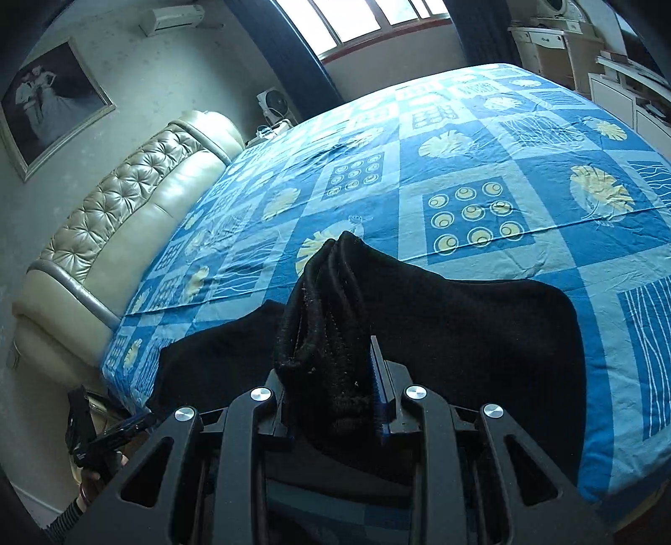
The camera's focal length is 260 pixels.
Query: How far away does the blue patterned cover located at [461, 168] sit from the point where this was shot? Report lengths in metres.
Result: about 0.383 m
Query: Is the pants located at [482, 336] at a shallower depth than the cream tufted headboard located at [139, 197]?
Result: yes
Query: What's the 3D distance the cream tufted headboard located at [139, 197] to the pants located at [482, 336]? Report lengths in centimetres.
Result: about 150.9 cm
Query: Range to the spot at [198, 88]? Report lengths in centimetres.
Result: about 156.4 cm
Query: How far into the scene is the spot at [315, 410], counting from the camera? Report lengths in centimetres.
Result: about 8.8 cm
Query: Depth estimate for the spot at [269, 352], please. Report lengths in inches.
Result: about 12.1 in
